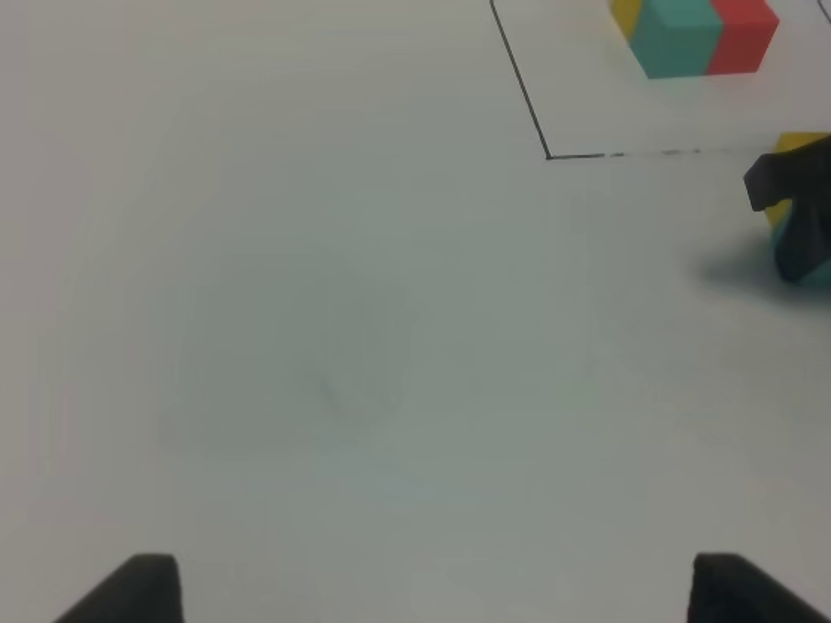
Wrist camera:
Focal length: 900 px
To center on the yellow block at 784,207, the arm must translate right.
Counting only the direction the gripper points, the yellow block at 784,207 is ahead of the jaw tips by 37 centimeters.
